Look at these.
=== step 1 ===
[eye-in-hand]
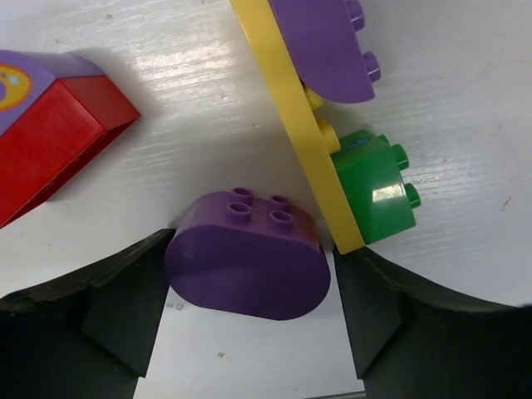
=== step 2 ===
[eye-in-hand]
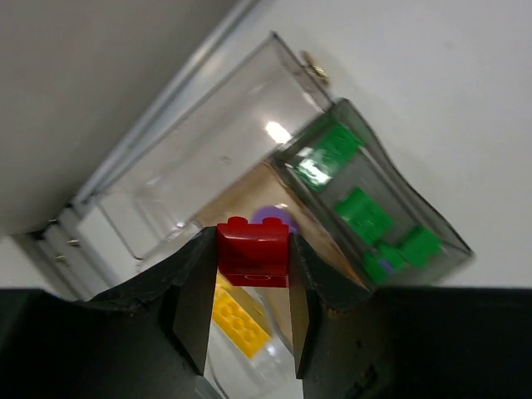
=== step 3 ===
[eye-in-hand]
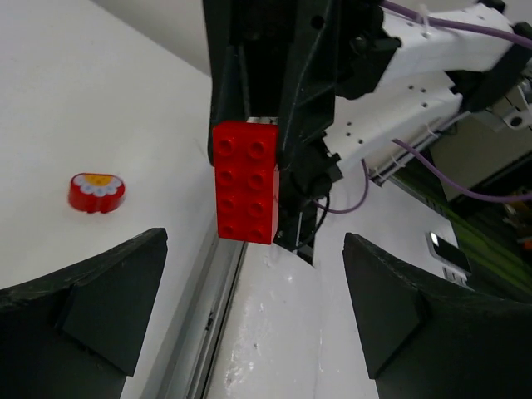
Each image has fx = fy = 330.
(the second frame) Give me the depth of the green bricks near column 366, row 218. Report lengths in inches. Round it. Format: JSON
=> {"answer_in": 12}
